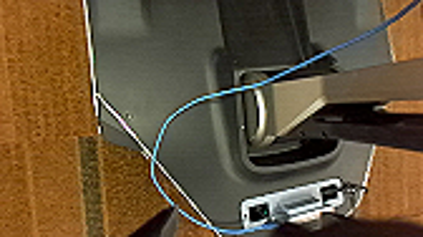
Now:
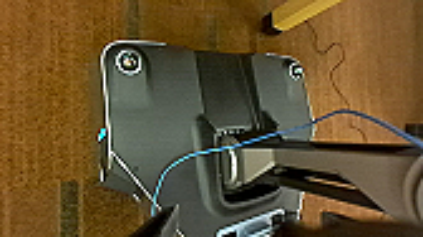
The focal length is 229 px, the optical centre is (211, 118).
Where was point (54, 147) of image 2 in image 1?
[68, 101]
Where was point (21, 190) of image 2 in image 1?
[40, 145]
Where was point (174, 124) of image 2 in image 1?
[181, 60]
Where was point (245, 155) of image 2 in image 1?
[276, 91]
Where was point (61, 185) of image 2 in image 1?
[79, 142]
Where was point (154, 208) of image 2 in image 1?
[153, 167]
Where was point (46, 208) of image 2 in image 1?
[66, 163]
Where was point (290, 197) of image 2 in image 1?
[351, 164]
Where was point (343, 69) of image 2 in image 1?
out of view
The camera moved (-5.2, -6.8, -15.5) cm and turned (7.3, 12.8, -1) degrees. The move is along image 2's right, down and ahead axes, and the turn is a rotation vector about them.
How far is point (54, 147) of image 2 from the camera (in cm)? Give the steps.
Same point in image 1: (68, 101)
Lens distortion: small
With the camera's turn undone = (68, 101) rotated by (-7.3, -12.8, 1) degrees = (-16, 126)
Parallax in x = -16 - 54 = -70 px
Pixels from centre = -16 - 211 = -227 px
Depth = (focal length × move right - pixels from centre × move ahead) / parallax = (229 × (-5.2) - (-227) × (-15.5)) / (-70) = (-1190.8 - 3518.5) / (-70) = -4709.3 / (-70) = 67.3 cm
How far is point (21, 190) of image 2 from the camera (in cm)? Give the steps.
Same point in image 1: (40, 145)
Lens distortion: small
With the camera's turn undone = (40, 145) rotated by (-7.3, -12.8, 1) degrees = (-65, 181)
Parallax in x = -65 - 21 = -86 px
Pixels from centre = -65 - 211 = -276 px
Depth = (focal length × move right - pixels from centre × move ahead) / parallax = (229 × (-5.2) - (-276) × (-15.5)) / (-86) = (-1190.8 - 4278) / (-86) = -5468.8 / (-86) = 63.6 cm
